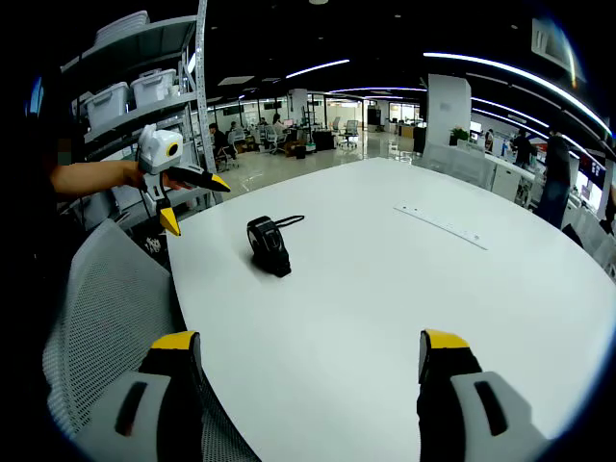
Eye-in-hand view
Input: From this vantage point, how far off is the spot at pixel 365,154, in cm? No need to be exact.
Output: 442
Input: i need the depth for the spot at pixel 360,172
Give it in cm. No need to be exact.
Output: 85
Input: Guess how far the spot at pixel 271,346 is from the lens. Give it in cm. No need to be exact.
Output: 24
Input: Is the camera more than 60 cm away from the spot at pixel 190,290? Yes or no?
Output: No
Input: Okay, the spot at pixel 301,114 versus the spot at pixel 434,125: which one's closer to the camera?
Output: spot at pixel 434,125
